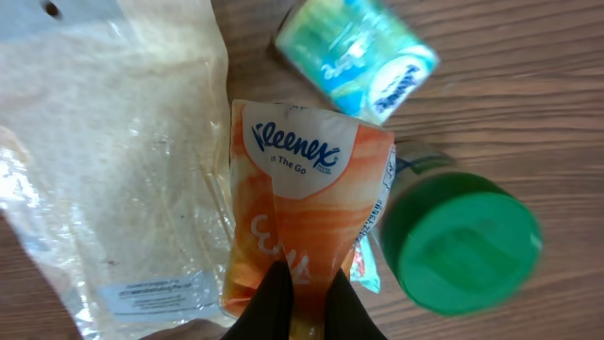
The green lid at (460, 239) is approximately 6.2 centimetres in width.
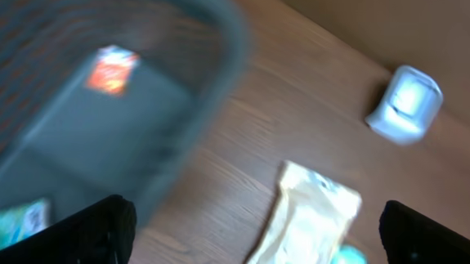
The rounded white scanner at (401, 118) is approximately 10.7 centimetres in width.
